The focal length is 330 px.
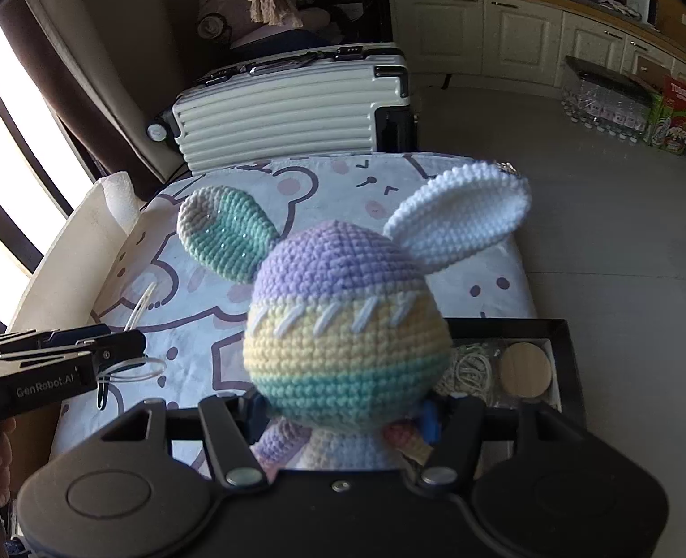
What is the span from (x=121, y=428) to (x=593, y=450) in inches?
4.57

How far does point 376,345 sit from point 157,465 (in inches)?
2.42

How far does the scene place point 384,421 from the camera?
9.2 centimetres

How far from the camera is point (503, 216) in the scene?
0.334 ft

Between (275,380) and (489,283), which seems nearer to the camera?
(275,380)

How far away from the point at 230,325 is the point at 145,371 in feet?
0.422

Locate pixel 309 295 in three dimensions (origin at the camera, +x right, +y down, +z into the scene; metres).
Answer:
(-0.009, 0.004, 0.090)

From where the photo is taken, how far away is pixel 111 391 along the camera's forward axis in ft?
1.095

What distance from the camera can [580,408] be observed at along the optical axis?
25.0 cm

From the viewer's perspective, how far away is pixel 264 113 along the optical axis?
1.934 ft

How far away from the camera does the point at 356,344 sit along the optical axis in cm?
8.6

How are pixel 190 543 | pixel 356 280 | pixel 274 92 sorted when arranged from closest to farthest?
pixel 190 543 → pixel 356 280 → pixel 274 92

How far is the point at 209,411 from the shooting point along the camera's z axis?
81mm

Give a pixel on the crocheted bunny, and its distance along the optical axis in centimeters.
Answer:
[347,333], 8.6 centimeters

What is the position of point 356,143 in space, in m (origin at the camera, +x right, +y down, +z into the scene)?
(0.028, -0.279, 0.641)

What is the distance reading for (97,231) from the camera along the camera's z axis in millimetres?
515

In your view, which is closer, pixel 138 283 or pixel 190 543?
pixel 190 543

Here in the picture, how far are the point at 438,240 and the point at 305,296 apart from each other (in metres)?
0.049

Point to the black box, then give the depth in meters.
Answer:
(561, 342), 0.312 meters
